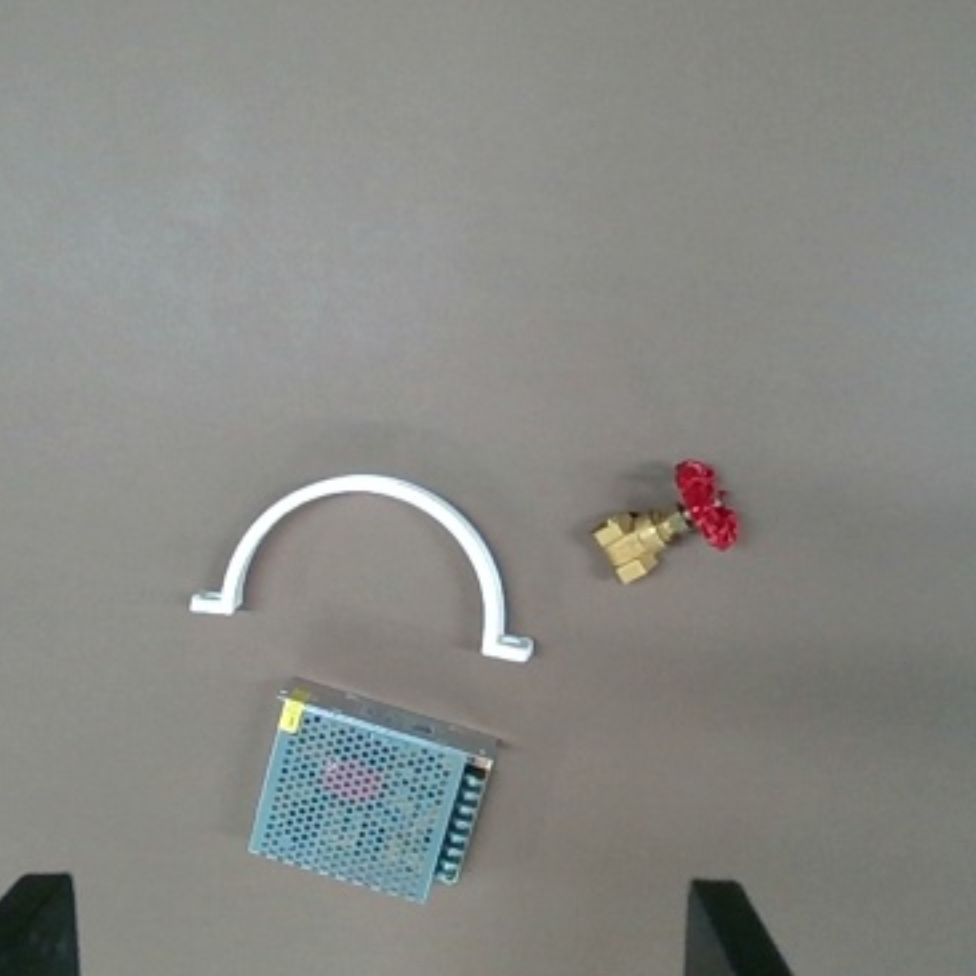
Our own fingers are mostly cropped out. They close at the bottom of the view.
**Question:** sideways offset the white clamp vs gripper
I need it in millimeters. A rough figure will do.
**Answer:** 43 mm to the right, approximately.

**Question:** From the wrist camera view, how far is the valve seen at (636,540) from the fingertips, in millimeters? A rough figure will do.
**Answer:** 427 mm, roughly.

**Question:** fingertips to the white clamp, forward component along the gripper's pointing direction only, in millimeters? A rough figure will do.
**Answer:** Looks like 422 mm.

